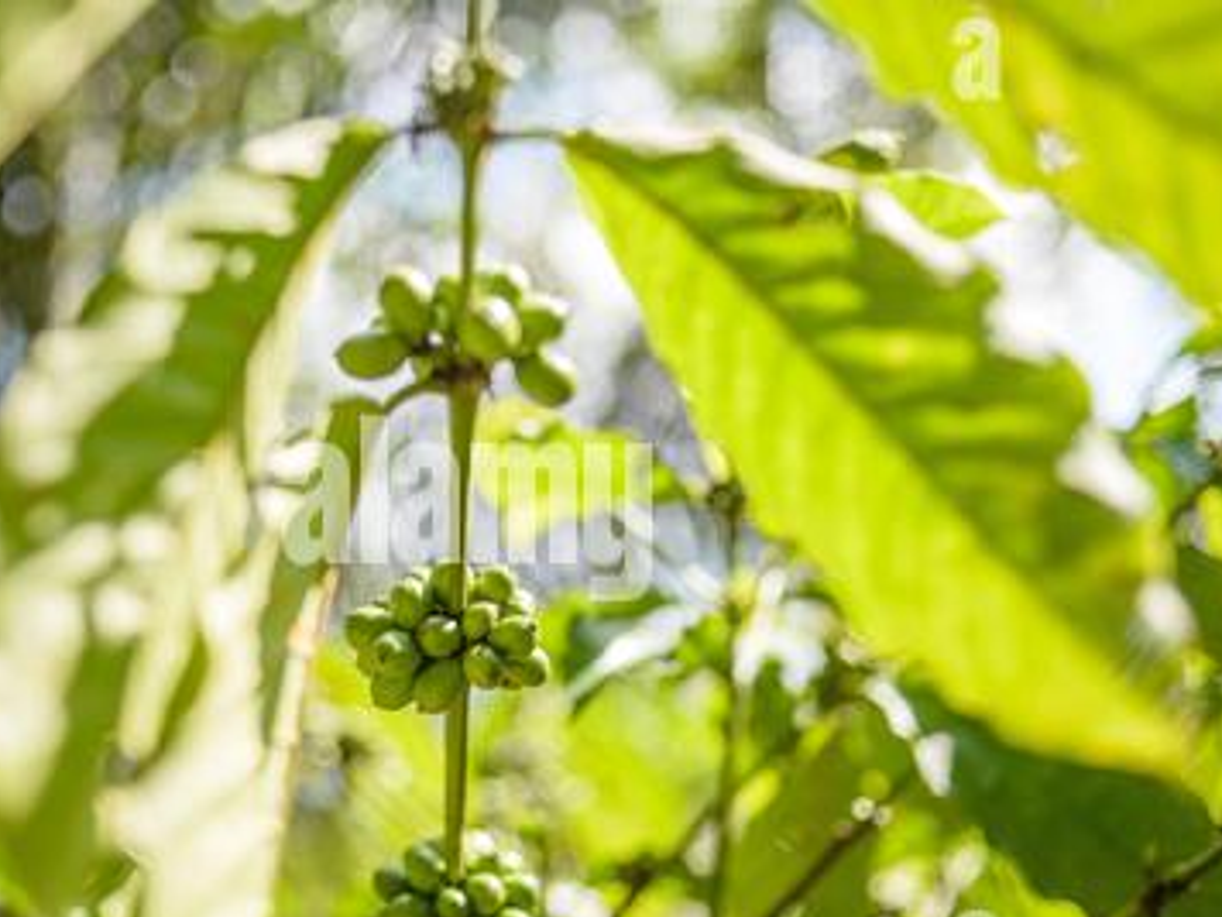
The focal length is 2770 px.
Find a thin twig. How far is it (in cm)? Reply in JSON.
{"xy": [725, 743], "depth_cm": 80.2}
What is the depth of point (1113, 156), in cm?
41.6
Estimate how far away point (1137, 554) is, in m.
0.41
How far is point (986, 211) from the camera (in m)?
0.60
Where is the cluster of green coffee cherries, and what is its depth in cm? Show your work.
Pixel: (465, 331)
Opposite edges: (341, 345), (557, 338)
Apparent size = sqrt((557 - 341)**2 + (345 - 338)**2) = 216 px
True size ~ 4.6 cm
Distance = focal length * true size / apparent size = 2770 * 4.6 / 216 = 59.0 cm
